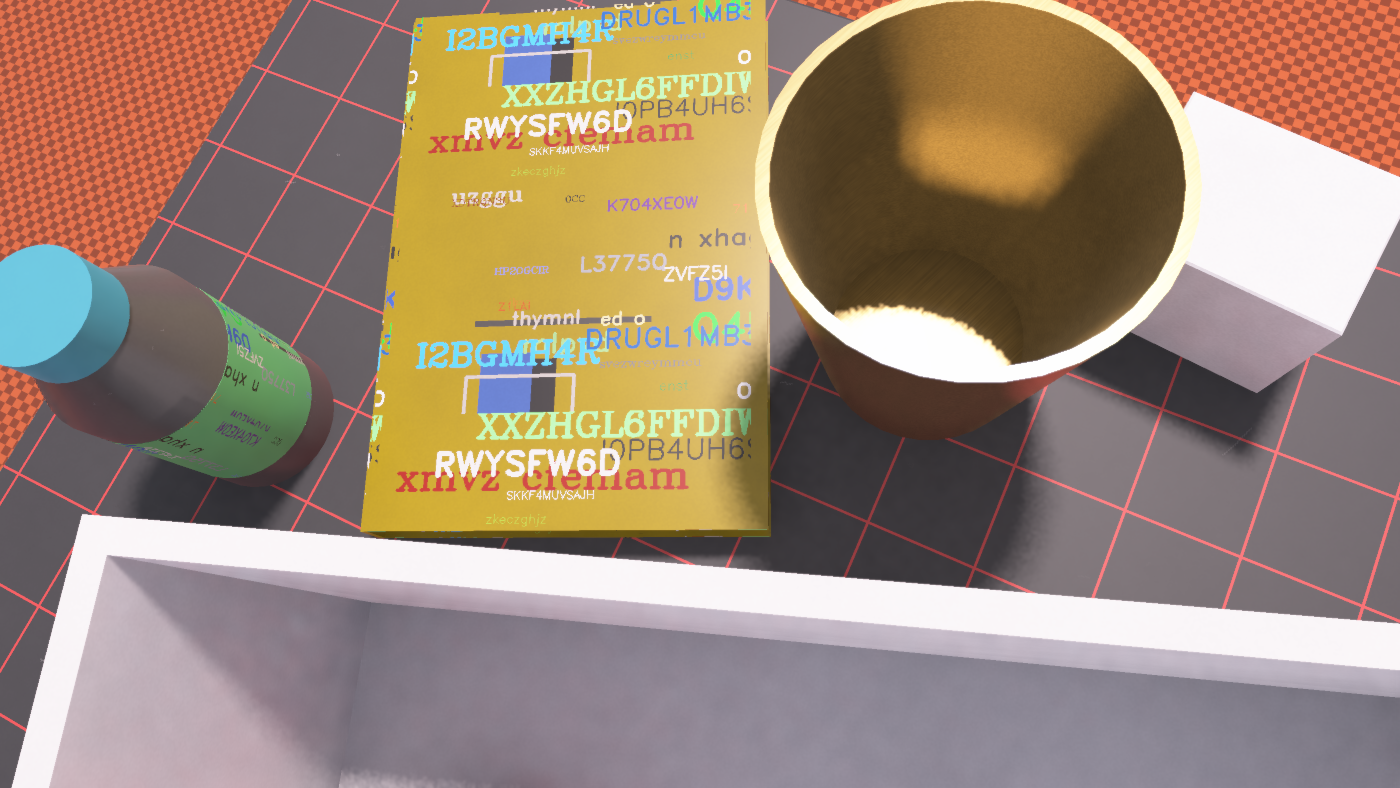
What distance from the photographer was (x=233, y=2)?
4.649ft

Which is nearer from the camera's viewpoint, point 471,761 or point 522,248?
point 471,761

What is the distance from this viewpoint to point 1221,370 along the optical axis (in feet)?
0.956

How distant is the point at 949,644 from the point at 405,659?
164mm

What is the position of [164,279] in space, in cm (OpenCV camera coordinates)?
(-13.8, -2.9, 26.0)

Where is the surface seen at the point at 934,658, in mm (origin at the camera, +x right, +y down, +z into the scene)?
(65, 73, 280)

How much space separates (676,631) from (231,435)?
136mm

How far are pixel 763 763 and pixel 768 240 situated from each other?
0.150 meters

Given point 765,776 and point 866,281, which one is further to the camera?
point 866,281

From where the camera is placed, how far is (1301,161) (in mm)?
256

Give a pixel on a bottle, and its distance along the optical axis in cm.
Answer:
(161, 367), 25.0 cm

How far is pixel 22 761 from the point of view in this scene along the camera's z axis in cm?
18.4

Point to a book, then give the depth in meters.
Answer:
(578,279), 0.312 meters

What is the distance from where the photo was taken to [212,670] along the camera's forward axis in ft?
0.747

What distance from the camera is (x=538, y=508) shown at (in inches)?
11.56

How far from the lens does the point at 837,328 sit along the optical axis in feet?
0.665

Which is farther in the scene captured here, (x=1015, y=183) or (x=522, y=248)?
(x=522, y=248)

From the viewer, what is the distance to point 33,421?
0.339 metres

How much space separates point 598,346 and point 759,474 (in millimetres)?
63
